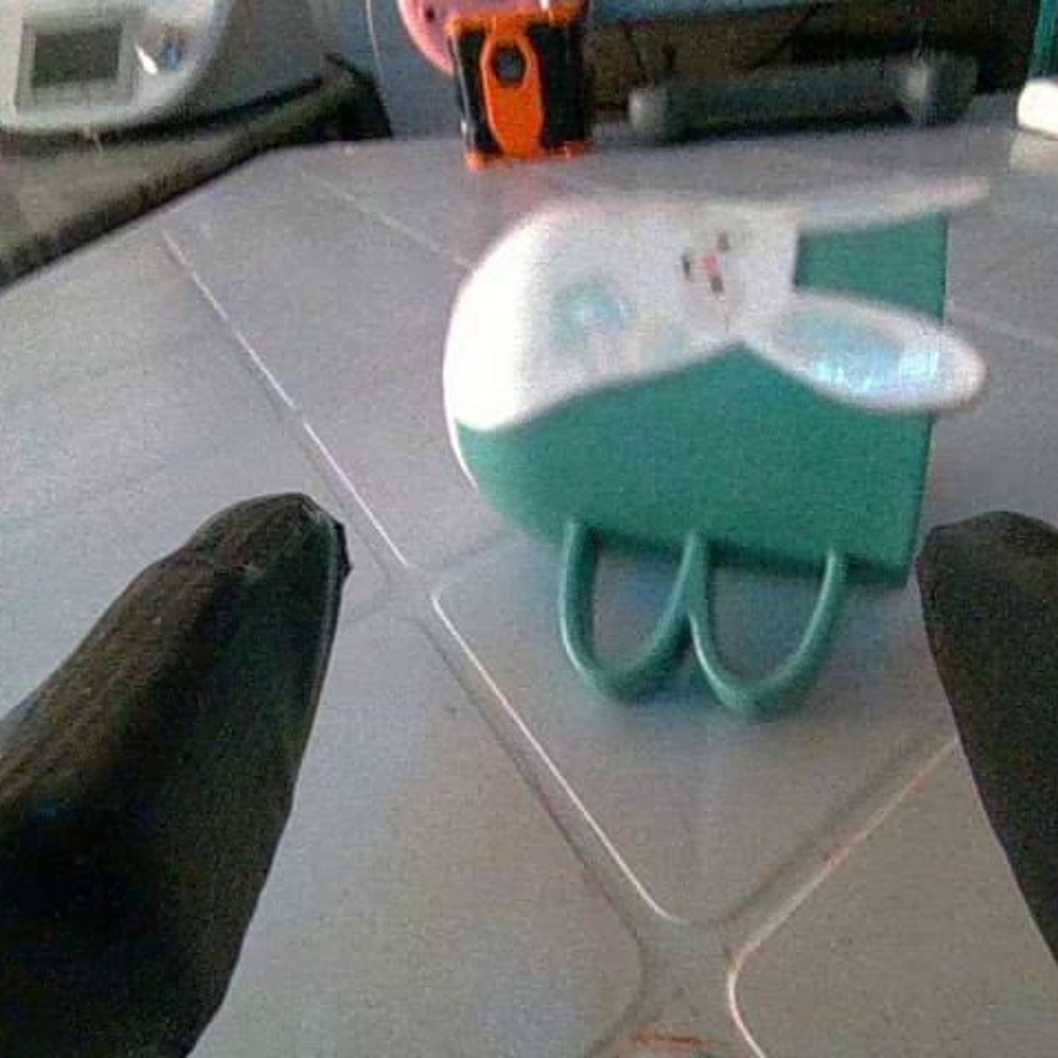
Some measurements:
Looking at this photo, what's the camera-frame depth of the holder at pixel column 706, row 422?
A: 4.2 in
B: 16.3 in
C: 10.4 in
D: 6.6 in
D
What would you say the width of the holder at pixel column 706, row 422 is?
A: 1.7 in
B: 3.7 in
B
